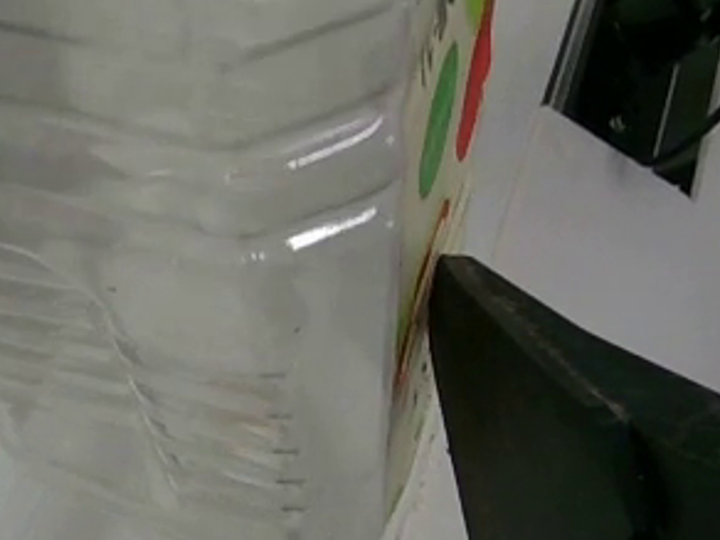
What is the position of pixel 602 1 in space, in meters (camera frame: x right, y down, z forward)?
(0.171, -0.192, 0.708)

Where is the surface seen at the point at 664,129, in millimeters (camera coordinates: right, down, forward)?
(210, -100, 712)

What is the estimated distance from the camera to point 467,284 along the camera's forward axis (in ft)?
0.434

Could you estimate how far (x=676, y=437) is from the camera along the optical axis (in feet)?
0.277

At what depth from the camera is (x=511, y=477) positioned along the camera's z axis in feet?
0.376

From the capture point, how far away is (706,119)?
0.727 meters

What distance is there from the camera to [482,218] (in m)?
0.625

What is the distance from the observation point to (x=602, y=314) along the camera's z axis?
0.653m

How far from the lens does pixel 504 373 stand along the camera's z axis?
0.115m

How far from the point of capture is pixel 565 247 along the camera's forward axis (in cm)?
65.1

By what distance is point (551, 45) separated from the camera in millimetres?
683
